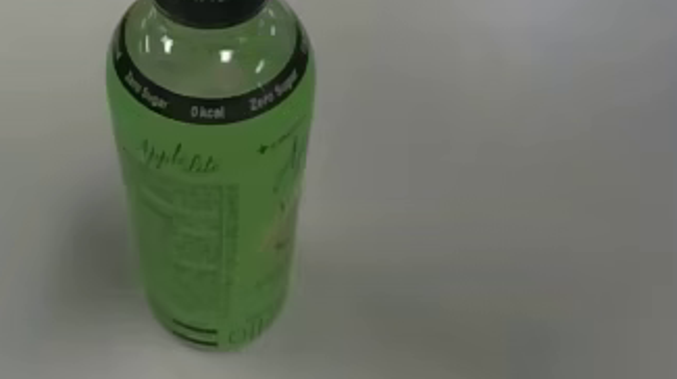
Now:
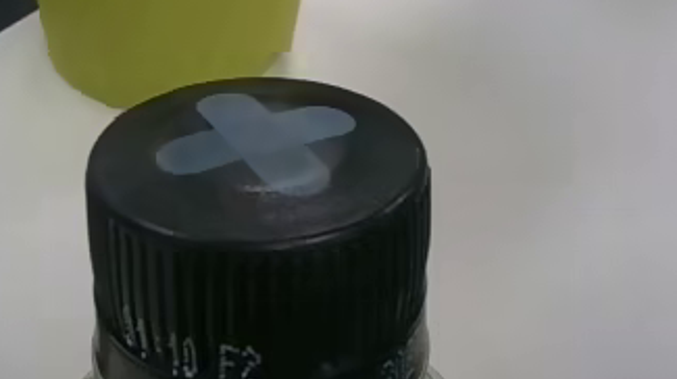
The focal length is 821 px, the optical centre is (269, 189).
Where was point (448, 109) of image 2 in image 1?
out of view
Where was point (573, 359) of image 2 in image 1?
out of view
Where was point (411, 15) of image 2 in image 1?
out of view
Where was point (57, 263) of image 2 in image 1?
out of view
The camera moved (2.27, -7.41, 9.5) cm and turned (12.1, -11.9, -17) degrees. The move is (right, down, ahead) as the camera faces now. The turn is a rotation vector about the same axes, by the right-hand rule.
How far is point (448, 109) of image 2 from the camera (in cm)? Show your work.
In image 1: out of view, so can't triangulate
Estimated depth ≈ 50.8 cm
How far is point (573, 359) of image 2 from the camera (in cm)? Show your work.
In image 1: out of view, so can't triangulate
Estimated depth ≈ 38.4 cm
